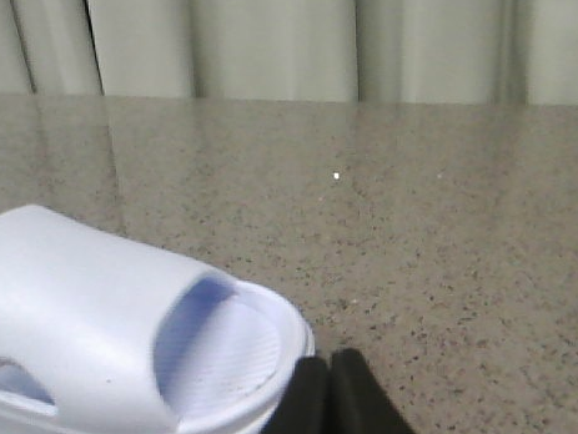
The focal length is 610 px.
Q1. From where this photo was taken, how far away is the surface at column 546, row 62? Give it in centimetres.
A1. Depth: 58.4 centimetres.

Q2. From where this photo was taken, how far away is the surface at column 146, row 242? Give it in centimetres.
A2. Depth: 35.0 centimetres.

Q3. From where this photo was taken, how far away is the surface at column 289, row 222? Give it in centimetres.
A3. Depth: 36.8 centimetres.

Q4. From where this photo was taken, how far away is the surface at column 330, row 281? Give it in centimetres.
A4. Depth: 30.5 centimetres.

